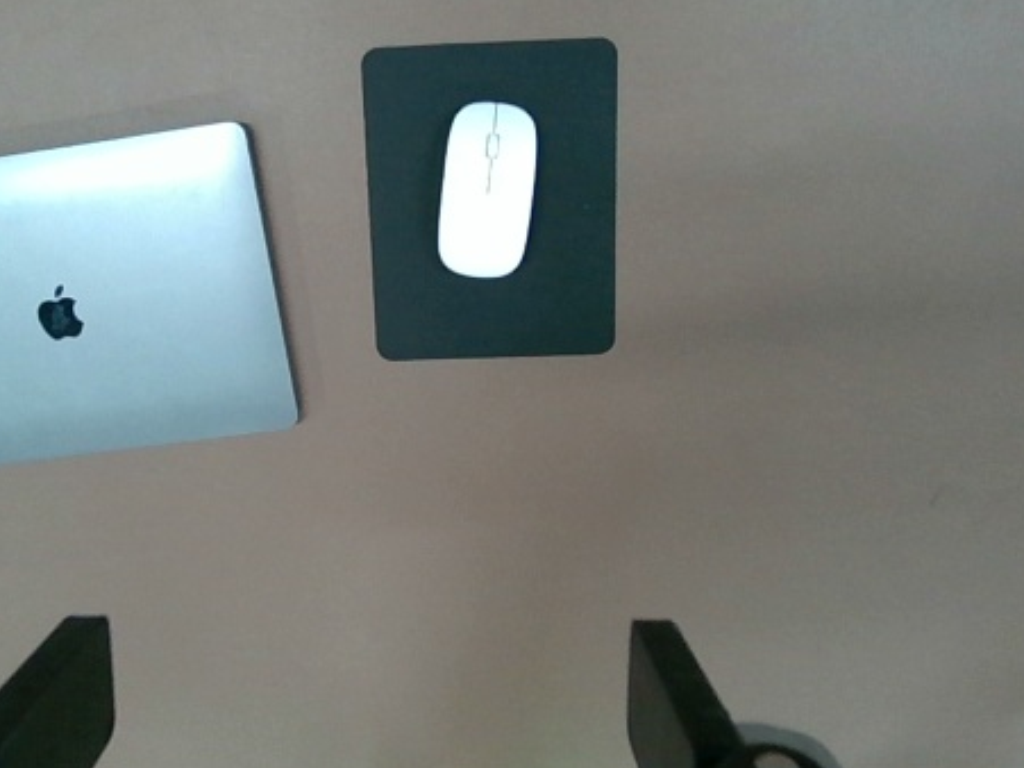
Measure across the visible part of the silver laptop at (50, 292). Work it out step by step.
Real size ≈ 21.0 cm
Edges: (29, 154), (76, 453)
Size in pixels = √((76 − 29)² + (453 − 154)²) = 303 px
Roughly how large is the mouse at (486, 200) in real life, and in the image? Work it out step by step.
Real size ≈ 11.0 cm
Edges: (478, 275), (498, 104)
Size in pixels = √((498 − 478)² + (275 − 104)²) = 172 px
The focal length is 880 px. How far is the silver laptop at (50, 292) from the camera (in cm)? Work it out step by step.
Depth = focal length × real size / size in pixels = 880 × 21.0 / 303 = 61.0 cm
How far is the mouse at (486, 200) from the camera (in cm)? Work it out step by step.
Depth = focal length × real size / size in pixels = 880 × 11.0 / 172 = 56.3 cm
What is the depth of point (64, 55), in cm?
57.1
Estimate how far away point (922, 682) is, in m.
0.670
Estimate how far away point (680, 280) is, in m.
0.599
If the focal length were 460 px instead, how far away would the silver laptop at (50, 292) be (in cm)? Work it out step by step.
Depth = focal length × real size / size in pixels = 460 × 21.0 / 303 = 31.9 cm
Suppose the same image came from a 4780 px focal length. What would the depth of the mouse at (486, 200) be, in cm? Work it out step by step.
Depth = focal length × real size / size in pixels = 4780 × 11.0 / 172 = 305.7 cm
